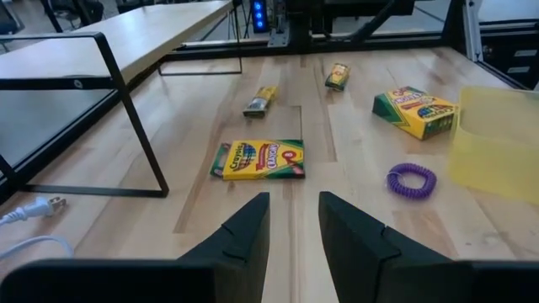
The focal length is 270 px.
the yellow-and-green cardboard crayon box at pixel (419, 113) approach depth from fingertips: 27.3 centimeters
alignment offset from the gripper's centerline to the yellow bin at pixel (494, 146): Right by 19.6 centimeters; down by 2.4 centimeters
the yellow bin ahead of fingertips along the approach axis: 14.2 centimeters
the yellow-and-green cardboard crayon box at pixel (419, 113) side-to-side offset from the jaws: Right by 19.2 centimeters
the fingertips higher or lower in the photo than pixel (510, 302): Higher
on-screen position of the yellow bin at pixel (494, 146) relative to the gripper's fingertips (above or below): Above
